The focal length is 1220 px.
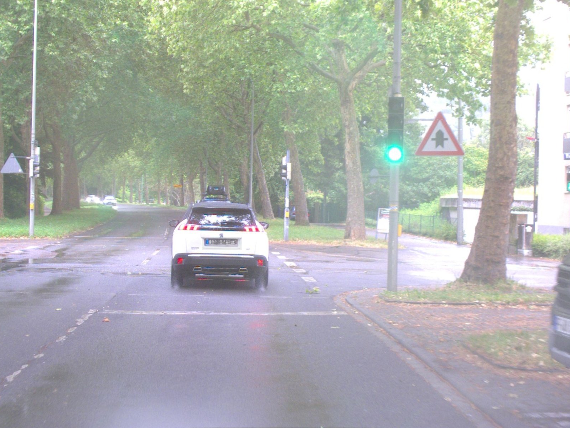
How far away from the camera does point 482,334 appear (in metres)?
14.3

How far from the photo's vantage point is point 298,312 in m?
17.2

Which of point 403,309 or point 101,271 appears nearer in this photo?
point 403,309

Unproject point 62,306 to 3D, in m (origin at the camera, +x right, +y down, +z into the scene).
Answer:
(-3.20, 1.33, 17.52)

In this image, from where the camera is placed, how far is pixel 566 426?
27.9ft

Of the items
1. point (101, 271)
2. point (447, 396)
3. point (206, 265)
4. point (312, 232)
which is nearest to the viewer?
point (447, 396)

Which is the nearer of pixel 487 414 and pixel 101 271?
pixel 487 414

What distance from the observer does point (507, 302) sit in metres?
18.4

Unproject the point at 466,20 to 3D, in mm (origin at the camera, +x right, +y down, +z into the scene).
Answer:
(5638, -5949, 37838)

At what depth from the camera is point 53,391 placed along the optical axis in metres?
9.92

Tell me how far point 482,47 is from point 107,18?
20.3 m

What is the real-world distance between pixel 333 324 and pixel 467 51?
24304mm

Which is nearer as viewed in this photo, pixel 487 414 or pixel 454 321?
pixel 487 414

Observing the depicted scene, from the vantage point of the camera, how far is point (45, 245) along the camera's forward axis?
3721cm

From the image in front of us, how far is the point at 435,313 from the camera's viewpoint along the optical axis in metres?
17.1

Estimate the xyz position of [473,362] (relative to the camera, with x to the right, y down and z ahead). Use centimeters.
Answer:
(182, 142, 1179)

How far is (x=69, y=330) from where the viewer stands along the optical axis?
14.3 m

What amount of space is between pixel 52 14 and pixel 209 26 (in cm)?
809

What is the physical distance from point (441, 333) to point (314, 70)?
3724cm

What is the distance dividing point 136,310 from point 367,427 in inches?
365

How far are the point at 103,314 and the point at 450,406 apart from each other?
8.22 m

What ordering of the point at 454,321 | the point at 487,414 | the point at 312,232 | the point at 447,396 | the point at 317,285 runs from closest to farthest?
the point at 487,414 → the point at 447,396 → the point at 454,321 → the point at 317,285 → the point at 312,232

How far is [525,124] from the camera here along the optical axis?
2150 cm
